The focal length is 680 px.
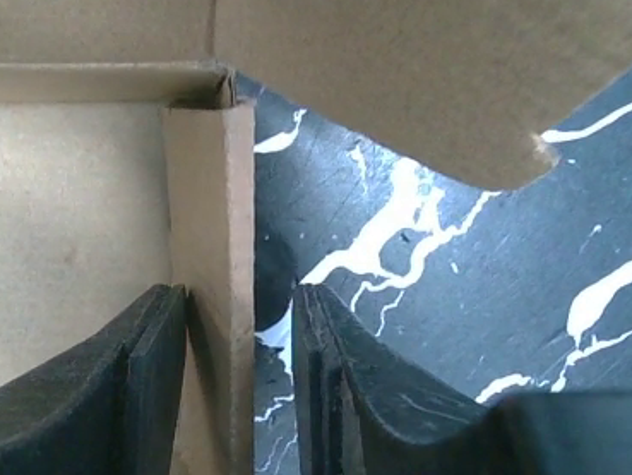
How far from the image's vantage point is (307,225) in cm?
16.7

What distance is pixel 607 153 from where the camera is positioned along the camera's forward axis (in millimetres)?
171

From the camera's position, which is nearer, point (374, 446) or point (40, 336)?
point (374, 446)

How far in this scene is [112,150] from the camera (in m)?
0.16

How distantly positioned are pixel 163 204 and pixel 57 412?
95 millimetres

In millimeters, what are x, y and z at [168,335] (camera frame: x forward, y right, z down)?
(127, -28, 18)

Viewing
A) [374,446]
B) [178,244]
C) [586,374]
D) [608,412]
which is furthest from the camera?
[586,374]

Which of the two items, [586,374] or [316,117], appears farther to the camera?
[586,374]

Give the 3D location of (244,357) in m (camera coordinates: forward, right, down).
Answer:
(0.130, -0.014, 0.023)

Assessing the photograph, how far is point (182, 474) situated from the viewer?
0.545ft

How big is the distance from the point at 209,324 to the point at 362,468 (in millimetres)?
69

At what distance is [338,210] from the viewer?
16.7 centimetres

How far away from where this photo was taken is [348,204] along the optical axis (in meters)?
0.17

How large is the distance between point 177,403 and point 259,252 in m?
0.04

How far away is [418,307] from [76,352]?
98 mm

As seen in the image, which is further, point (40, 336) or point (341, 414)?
point (40, 336)

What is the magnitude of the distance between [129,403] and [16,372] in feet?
0.26

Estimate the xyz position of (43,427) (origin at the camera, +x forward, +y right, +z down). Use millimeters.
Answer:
(66, -27, 19)

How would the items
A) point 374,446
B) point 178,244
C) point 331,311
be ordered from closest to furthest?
point 374,446
point 331,311
point 178,244

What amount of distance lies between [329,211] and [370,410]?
0.09 m

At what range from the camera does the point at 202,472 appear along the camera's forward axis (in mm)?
154

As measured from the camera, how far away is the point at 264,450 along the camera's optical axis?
0.18 meters

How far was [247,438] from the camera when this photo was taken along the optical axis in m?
0.14
